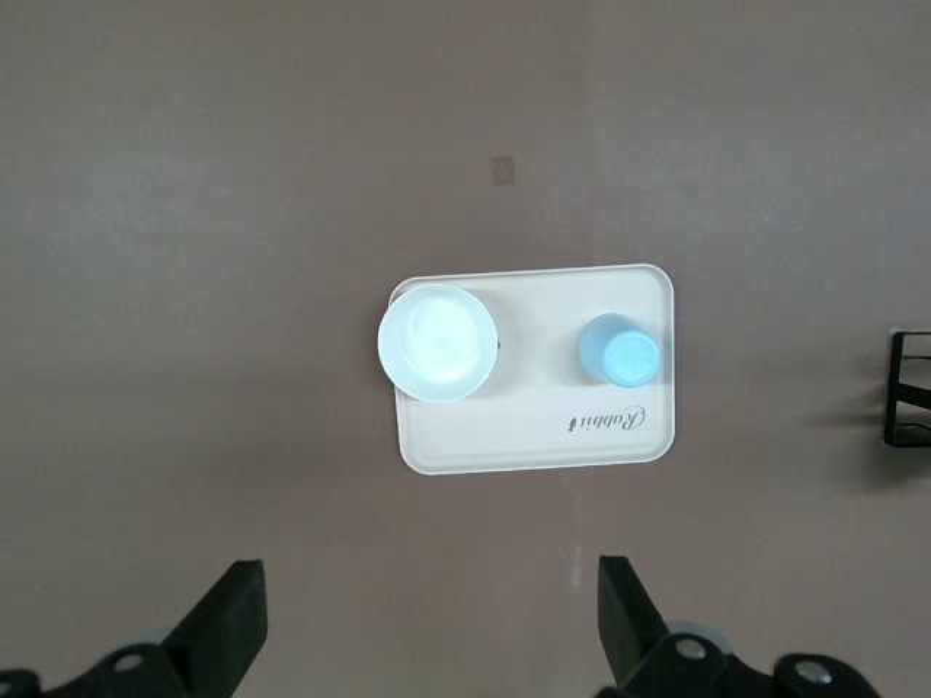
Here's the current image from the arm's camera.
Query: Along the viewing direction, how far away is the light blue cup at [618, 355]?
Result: Maybe 52.6 centimeters.
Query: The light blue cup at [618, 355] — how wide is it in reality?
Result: Approximately 6.4 centimeters.
